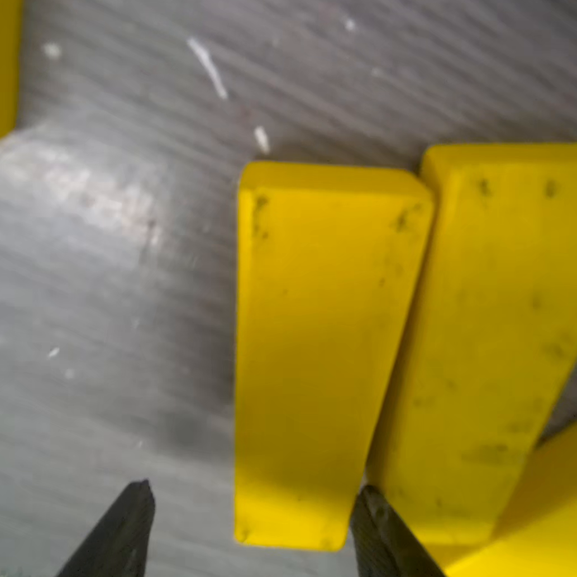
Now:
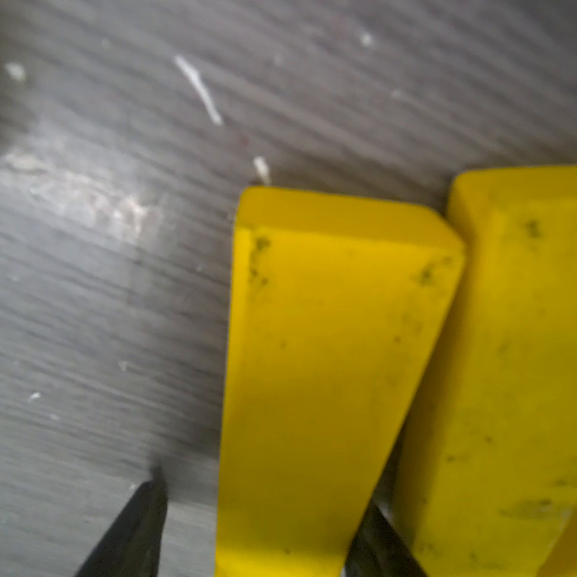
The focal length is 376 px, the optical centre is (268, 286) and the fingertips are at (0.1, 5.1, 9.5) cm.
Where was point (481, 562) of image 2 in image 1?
[446, 509]
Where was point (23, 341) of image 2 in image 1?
[45, 299]
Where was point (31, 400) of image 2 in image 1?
[50, 357]
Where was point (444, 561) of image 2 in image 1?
[414, 507]
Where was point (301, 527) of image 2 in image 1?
[311, 471]
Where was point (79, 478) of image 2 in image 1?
[90, 435]
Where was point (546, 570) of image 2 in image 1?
[506, 516]
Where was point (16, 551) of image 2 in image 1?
[28, 512]
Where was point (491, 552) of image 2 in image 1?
[455, 498]
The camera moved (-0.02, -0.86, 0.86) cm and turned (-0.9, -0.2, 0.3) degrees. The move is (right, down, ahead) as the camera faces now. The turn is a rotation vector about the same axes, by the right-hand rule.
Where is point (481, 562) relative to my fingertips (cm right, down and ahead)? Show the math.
Same point in image 1: (446, 509)
Lens distortion: small
With the camera's turn undone = (446, 509) rotated by (0.9, 0.2, -0.3) degrees = (447, 501)
Parallax in y = 501 - 562 = -61 px
Pixels from centre = 501 - 286 = 215 px
Depth = (focal length * move down - pixels from centre * move ahead) / parallax = (376 * (-0.86) - 215 * 0.86) / (-61) = (-323.36 - 184.9) / (-61) = -508.26 / (-61) = 8.3 cm
Right of the camera: about 4.7 cm
Down from the camera: about 5.7 cm
Offset = (right, down, depth) - fingertips = (4.7, 5.7, 8.3) - (0.1, 5.1, 9.5) = (4.6, 0.6, -1.2) cm
Between the fingers? maybe
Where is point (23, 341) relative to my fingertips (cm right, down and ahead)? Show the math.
Same point in image 1: (45, 299)
Lens distortion: small
With the camera's turn undone = (45, 299) rotated by (0.9, 0.2, -0.3) degrees = (47, 294)
Parallax in y = 294 - 341 = -47 px
Pixels from centre = 294 - 286 = 8 px
Depth = (focal length * move down - pixels from centre * move ahead) / parallax = (376 * (-0.86) - 8 * 0.86) / (-47) = (-323.36 - 6.88) / (-47) = -330.24 / (-47) = 7.0 cm
Right of the camera = (x - centre x) * depth / focal length = (23 - 268) * 7.0 / 376 = -4.6 cm
Down from the camera = (y - centre y) * depth / focal length = (341 - 286) * 7.0 / 376 = 1.0 cm
Offset = (right, down, depth) - fingertips = (-4.6, 1.0, 7.0) - (0.1, 5.1, 9.5) = (-4.7, -4.1, -2.5) cm
Between the fingers? no
